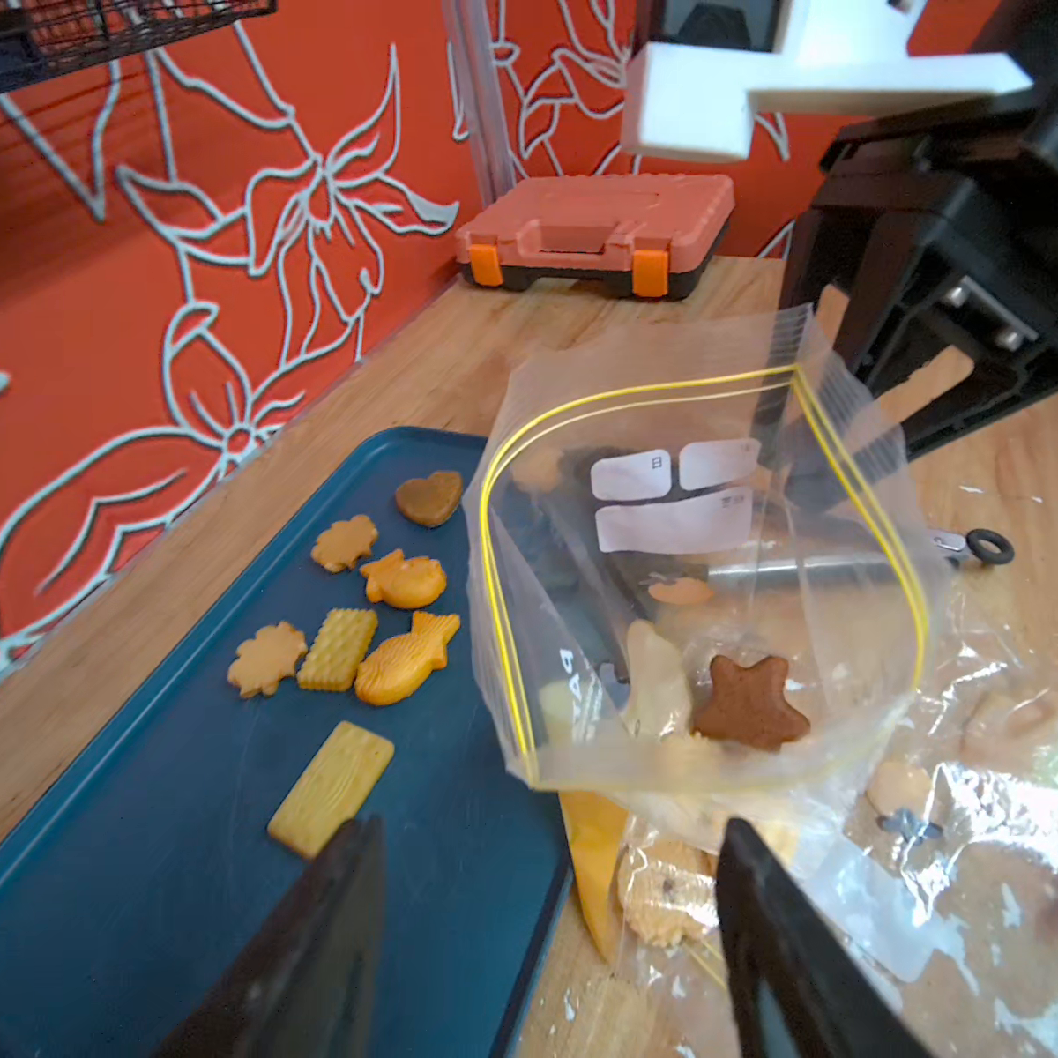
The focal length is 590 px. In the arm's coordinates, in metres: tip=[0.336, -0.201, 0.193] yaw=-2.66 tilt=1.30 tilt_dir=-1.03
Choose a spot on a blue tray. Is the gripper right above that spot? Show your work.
Blue tray: at (98, 923)
Going straight down, the gripper lands at: (644, 1040)
Error right in the picture ≈ -0.238 m
Error up in the picture ≈ 0.042 m
Picture right, in the arm's axes = (cos(yaw), sin(yaw)) = (cos(-2.66), sin(-2.66)) = (-0.886, -0.463)
Picture up, in the arm's axes = (-sin(yaw), cos(yaw)) = (0.463, -0.886)
Move = error right · picture right + error up · picture up = -0.238 · (-0.886, -0.463) + 0.042 · (0.463, -0.886) = (0.230, 0.073) m
New position = tip + move = (0.336, -0.201) + (0.230, 0.073) = (0.566, -0.128) m
Length of the move = √(0.230² + 0.073²) = 0.241 m
Lined up (within 0.02 m)? 0.241 ≥ 0.02, so no
